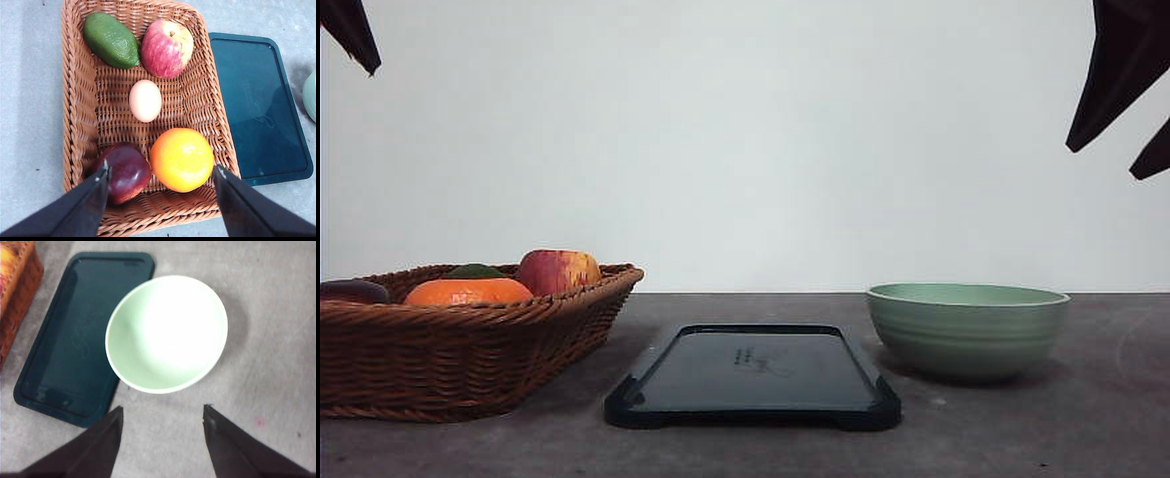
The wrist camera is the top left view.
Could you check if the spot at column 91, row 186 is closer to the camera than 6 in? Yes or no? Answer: yes
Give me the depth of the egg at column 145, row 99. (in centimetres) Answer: 28.8 cm
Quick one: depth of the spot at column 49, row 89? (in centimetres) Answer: 30.7 cm
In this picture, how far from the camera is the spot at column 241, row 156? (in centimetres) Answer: 35.6 cm
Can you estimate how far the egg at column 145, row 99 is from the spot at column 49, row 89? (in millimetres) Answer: 134 mm
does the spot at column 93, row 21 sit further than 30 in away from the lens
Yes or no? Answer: no
